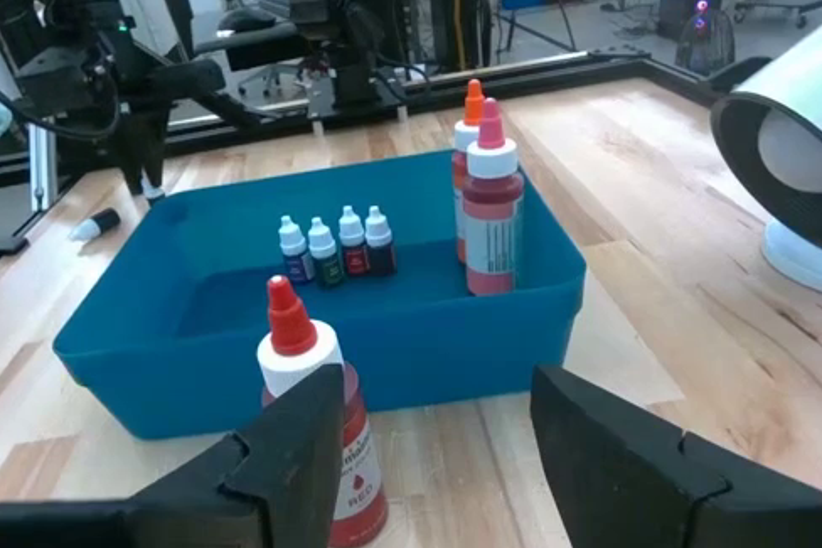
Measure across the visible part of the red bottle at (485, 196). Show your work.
True span ≈ 3.2 cm
Edge pixels: (464, 196), (521, 196)
Span in pixels = 521 - 464 = 57 px
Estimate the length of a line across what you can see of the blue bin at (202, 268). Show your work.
True span ≈ 24.8 cm
Edge pixels: (60, 331), (580, 257)
Span in pixels = sqrt((580 - 60)^2 + (331 - 257)^2) = 525 px
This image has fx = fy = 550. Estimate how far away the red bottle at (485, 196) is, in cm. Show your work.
Depth = focal length * true span / span in pixels = 550 * 3.2 / 57 = 30.9 cm
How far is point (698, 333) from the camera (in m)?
0.299
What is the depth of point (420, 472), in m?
0.251
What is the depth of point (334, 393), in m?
0.092
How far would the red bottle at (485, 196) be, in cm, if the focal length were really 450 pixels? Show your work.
Depth = focal length * true span / span in pixels = 450 * 3.2 / 57 = 25.3 cm
